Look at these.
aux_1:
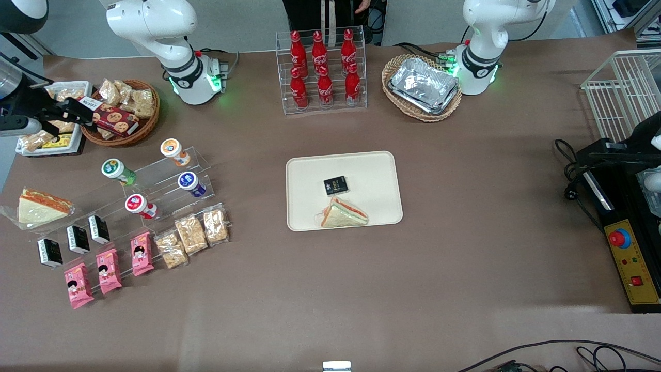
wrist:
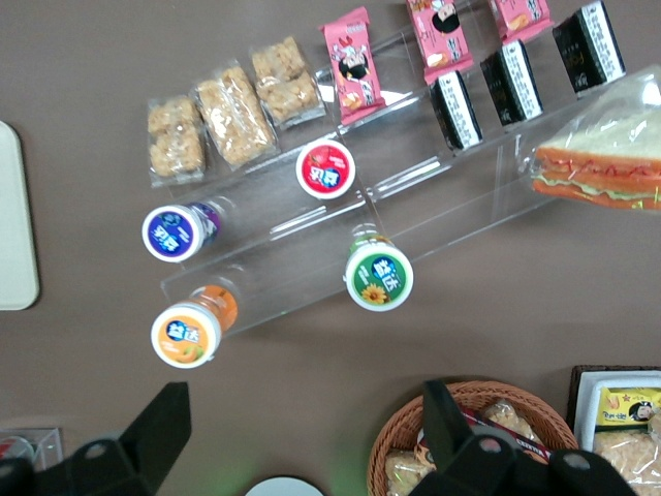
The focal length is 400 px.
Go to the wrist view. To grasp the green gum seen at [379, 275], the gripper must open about 59 mm.
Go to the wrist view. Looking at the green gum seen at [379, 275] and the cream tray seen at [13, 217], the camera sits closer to the green gum.
